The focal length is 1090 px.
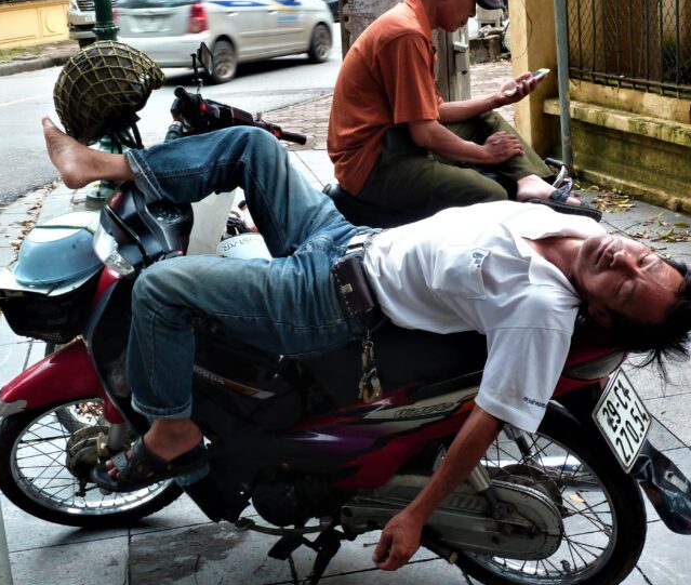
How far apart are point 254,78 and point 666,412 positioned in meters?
12.6

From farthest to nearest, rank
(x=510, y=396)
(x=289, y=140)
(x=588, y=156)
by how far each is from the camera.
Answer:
(x=588, y=156)
(x=289, y=140)
(x=510, y=396)

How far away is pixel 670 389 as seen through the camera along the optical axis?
4.40 metres

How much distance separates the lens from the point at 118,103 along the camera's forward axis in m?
3.19

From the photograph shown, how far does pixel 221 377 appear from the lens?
3.03 metres

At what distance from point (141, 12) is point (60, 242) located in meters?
12.6

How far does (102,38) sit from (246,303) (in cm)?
468

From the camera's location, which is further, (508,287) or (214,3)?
(214,3)

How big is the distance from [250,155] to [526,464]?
3.92 feet

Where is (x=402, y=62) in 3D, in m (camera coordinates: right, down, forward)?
(0.22, -0.88, 4.15)

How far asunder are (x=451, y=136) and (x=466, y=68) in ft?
10.5

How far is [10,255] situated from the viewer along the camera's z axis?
283 inches

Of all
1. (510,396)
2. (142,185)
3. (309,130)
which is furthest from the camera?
(309,130)

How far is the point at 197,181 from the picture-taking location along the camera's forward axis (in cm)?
311

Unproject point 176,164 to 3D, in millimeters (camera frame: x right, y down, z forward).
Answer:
(-483, -365, 3111)

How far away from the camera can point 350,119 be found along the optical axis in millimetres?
4375

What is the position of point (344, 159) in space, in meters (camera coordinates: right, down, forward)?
(0.00, -0.54, 4.41)

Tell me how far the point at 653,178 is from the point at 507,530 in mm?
4675

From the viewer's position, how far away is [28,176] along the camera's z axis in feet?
32.4

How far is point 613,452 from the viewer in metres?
2.79

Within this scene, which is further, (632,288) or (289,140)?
(289,140)

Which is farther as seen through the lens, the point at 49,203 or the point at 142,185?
the point at 49,203

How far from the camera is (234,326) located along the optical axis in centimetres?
288
